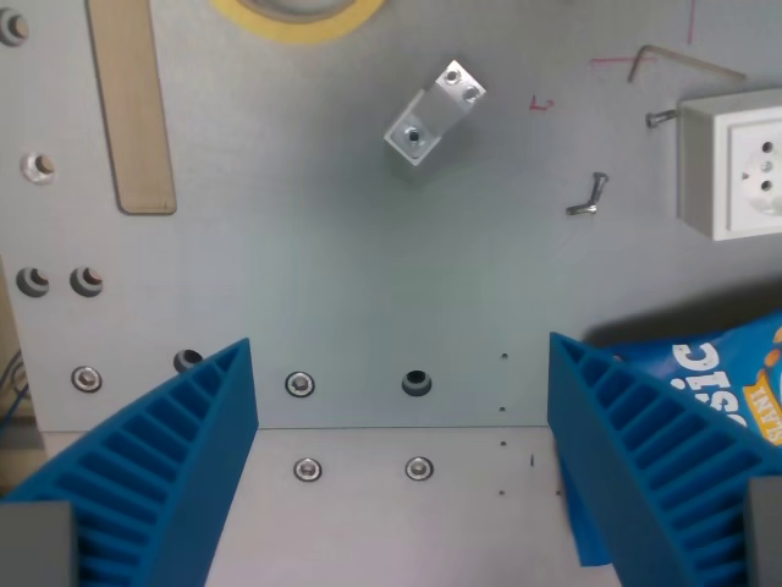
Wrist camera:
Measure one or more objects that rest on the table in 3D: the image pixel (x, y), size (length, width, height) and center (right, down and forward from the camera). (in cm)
silver metal bracket: [433, 111]; [4.9, 2.2, 3.1]; [2.0, -8.9, 36.5] cm

